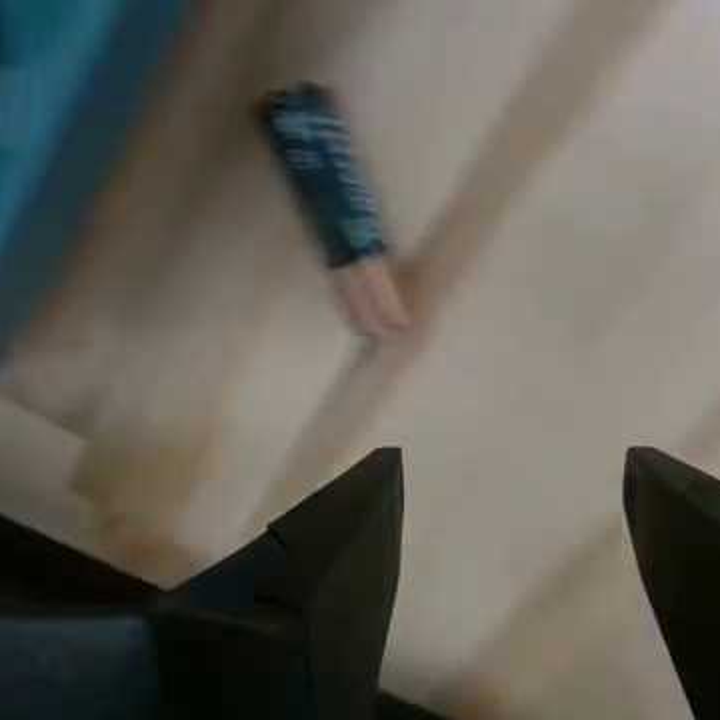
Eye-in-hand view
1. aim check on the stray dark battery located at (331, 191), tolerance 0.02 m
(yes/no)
no
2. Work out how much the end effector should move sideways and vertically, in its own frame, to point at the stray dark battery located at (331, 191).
3.5 cm to the left / 4.4 cm up.
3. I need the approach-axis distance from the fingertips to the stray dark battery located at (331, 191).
Approximately 3.9 cm.
